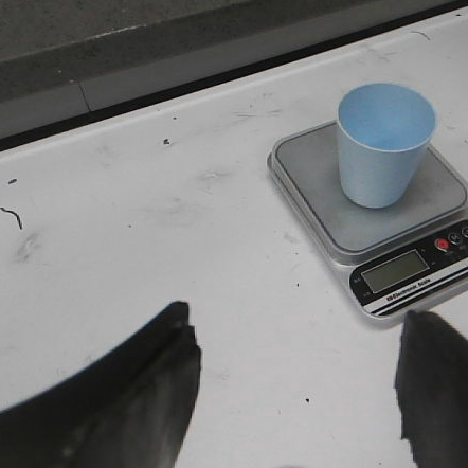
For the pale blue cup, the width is 7 cm.
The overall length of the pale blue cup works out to 10 cm.
